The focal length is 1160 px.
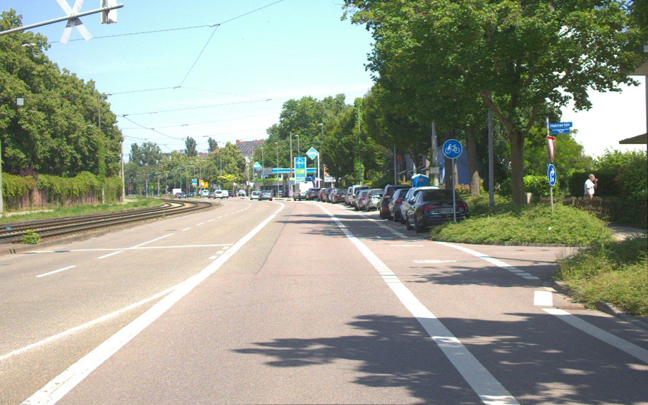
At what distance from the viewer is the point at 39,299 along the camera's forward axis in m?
16.5

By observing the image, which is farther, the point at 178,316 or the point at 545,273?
the point at 545,273

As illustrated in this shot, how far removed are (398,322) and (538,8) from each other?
21931mm

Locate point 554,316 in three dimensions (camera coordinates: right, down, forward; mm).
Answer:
(2859, 1443, 14204)

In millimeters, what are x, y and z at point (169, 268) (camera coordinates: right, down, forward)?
(-2923, 1340, 22151)

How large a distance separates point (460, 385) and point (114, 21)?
21.0m

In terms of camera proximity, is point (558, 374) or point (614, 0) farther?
point (614, 0)

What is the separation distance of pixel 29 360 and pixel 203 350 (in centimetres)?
159

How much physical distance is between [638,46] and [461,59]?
6254mm

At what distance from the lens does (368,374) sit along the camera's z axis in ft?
31.1

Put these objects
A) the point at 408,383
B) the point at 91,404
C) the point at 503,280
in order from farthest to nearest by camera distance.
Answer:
the point at 503,280 > the point at 408,383 > the point at 91,404

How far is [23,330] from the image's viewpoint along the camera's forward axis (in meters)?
12.8

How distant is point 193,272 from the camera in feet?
69.1

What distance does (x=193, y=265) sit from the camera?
23167mm

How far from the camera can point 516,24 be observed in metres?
32.3

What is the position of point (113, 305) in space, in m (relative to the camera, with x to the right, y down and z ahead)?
(-2.77, 1.42, 15.34)

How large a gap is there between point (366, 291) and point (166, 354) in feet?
23.0

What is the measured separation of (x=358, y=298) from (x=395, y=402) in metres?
7.89

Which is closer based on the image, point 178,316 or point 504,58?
point 178,316

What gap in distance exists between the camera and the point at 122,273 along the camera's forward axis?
21392 millimetres

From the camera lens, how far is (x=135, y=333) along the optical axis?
1211 cm

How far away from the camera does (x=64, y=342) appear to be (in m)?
11.6

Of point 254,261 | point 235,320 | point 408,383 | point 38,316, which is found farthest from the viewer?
point 254,261
